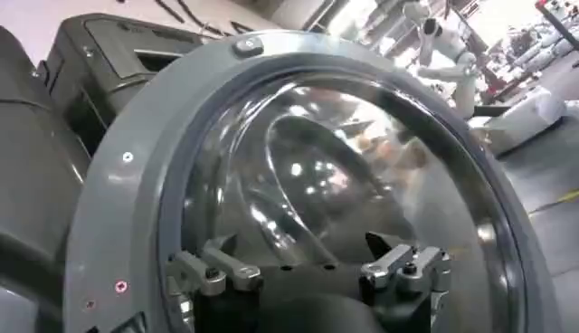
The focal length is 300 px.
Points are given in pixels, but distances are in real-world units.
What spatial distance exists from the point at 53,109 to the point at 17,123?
59mm

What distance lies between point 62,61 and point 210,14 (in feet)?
8.876

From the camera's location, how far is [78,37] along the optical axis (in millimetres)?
381

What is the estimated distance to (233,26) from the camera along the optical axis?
2.999 metres

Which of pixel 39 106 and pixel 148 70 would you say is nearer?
pixel 39 106

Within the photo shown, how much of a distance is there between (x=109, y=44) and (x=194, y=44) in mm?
165

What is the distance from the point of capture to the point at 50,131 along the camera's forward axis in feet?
0.939

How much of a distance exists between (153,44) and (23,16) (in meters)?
1.292

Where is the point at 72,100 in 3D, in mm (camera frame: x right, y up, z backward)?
(-288, 89, -398)

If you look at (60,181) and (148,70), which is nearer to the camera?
(60,181)

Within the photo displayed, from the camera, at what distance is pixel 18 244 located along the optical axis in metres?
0.216

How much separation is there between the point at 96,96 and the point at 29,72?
0.066 m

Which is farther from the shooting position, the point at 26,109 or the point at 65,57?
the point at 65,57

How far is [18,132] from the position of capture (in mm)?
261

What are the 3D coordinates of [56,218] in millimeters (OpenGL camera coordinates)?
(-189, -42, -242)

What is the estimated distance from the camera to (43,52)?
47.74 inches

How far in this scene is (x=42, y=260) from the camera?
222mm

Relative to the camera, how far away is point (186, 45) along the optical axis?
0.512 metres

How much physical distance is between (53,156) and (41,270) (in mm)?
104

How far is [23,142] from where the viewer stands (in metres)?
0.259

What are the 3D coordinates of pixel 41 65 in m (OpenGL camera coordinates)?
(-0.346, 0.142, -0.417)
